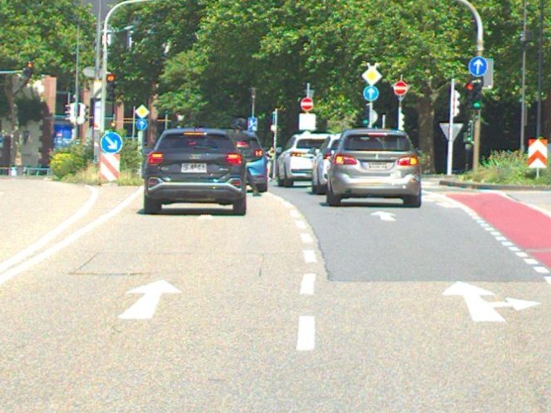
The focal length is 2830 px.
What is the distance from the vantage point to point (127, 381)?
1645cm

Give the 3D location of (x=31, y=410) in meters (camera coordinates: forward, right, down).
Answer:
(14.82, -1.27, 1.06)

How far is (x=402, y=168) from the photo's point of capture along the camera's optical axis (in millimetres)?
54411

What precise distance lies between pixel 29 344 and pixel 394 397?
4011 mm

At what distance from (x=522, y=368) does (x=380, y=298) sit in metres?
6.67

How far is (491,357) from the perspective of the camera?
59.5 feet

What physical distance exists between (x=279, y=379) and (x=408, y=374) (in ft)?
2.99

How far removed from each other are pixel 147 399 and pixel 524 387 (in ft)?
7.44

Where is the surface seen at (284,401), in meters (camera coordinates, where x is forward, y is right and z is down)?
(15.45, 0.05, 1.06)

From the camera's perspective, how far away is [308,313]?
2180 cm

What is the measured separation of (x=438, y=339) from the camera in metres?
19.7

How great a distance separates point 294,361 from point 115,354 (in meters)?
1.25

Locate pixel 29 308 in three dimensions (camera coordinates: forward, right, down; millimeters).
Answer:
(22413, -1938, 798)

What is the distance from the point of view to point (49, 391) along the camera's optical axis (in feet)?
52.1

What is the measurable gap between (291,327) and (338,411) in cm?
568

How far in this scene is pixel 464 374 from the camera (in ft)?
55.7

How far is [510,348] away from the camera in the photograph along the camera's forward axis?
18.8 m

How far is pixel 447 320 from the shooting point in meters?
21.5
